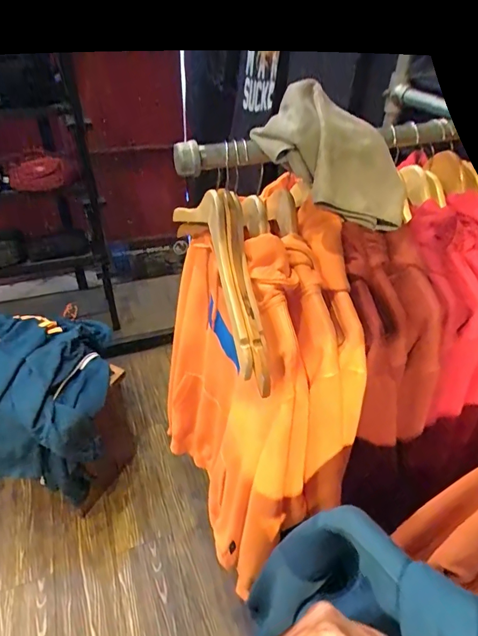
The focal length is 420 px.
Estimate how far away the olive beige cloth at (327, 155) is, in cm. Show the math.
Edge pixels: (271, 117), (401, 225)
Actual size ≈ 23.5 cm
Size in the image = √((401 - 271)² + (225 - 117)²) = 169 px
Distance = focal length × actual size / size in the image = 420 × 23.5 / 169 = 58.4 cm
